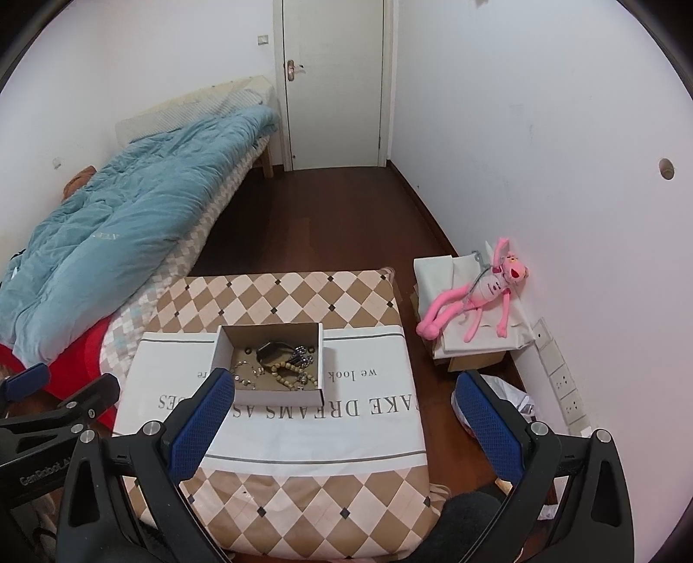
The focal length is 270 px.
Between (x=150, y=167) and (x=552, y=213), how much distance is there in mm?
1821

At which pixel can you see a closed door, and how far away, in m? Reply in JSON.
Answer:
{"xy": [334, 82], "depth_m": 1.653}

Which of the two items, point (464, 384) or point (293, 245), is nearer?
point (464, 384)

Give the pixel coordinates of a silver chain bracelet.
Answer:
(245, 373)

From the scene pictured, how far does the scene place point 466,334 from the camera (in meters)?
0.785

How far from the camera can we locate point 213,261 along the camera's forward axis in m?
1.348

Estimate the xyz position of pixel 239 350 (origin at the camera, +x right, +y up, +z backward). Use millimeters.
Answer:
(-199, -105, -471)

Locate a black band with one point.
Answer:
[271, 347]

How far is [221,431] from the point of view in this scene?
0.363 metres

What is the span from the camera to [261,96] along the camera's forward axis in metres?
1.550

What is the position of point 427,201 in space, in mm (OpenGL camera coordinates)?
(523, 591, -1561)

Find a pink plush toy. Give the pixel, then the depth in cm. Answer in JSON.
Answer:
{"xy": [481, 290], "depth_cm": 82.5}

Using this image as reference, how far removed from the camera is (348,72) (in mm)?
1592

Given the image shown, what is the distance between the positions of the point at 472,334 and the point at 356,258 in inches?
29.56

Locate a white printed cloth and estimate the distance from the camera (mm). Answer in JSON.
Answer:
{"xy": [368, 412], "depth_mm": 397}

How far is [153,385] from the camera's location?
1.332 feet

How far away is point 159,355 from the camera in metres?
0.452

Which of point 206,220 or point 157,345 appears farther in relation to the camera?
point 206,220

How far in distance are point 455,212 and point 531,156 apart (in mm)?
607

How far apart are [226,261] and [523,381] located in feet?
4.894

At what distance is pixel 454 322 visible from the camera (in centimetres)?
81.8

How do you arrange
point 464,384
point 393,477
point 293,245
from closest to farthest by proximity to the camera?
point 464,384 → point 393,477 → point 293,245

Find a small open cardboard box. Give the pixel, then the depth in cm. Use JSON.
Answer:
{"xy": [223, 347], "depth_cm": 42.8}
